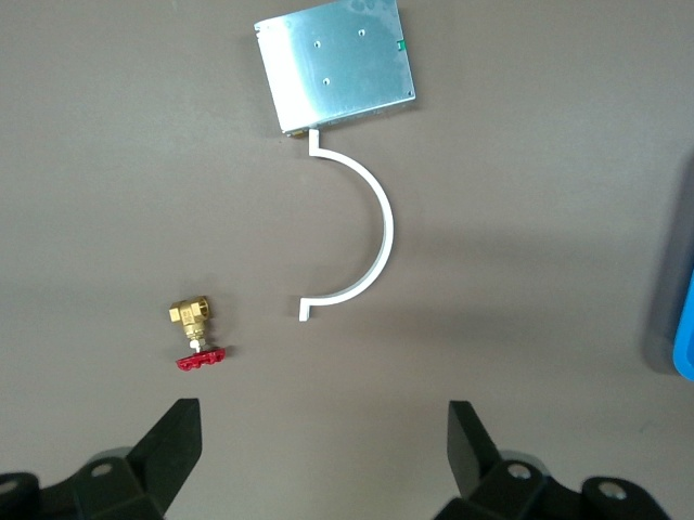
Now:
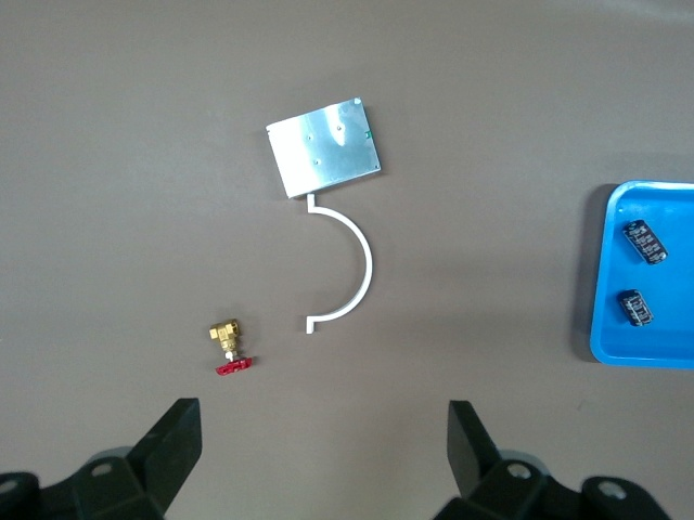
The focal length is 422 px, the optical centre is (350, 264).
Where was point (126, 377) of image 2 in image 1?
[58, 365]
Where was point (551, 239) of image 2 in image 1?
[634, 212]
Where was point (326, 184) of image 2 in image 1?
[337, 115]
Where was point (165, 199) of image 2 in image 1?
[111, 127]
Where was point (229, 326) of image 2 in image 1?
[196, 306]
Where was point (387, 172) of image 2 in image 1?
[422, 106]
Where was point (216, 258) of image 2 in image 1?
[181, 213]
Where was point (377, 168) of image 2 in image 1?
[411, 96]
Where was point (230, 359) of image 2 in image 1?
[196, 349]
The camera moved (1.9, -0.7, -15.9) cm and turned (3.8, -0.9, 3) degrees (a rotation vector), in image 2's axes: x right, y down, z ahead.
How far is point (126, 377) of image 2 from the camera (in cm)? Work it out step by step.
In image 1: (58, 365)
Lens distortion: small
Without the rotation = (58, 365) rotated by (-3.8, 0.9, -3) degrees = (69, 409)
Parallax in x = 69 - 126 = -57 px
Pixels from centre = 69 - 350 = -281 px
Depth = (focal length * move right - pixels from centre * move ahead) / parallax = (422 * 1.9 - (-281) * (-15.9)) / (-57) = (801.8 - 4467.9) / (-57) = -3666.1 / (-57) = 64.3 cm
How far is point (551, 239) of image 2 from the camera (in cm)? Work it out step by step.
In image 1: (634, 212)
Lens distortion: small
Without the rotation = (634, 212) rotated by (-3.8, 0.9, -3) degrees = (639, 225)
Parallax in x = 639 - 551 = 88 px
Pixels from centre = 639 - 350 = 289 px
Depth = (focal length * move right - pixels from centre * move ahead) / parallax = (422 * 1.9 - 289 * (-15.9)) / 88 = (801.8 - (-4595.1)) / 88 = 5396.9 / 88 = 61.3 cm
